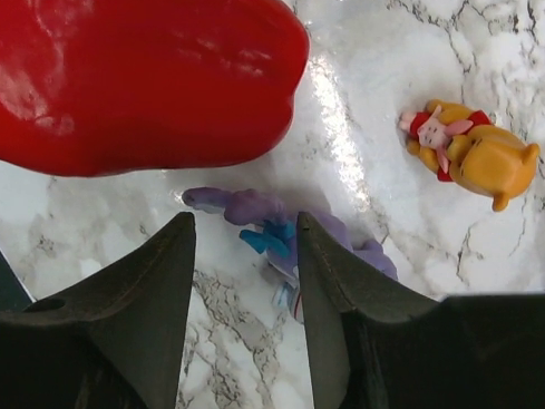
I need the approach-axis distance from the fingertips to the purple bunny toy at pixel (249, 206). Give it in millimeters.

10 millimeters

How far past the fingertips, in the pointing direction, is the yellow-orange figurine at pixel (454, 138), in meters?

0.022 meters

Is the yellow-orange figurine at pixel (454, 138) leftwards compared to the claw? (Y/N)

N

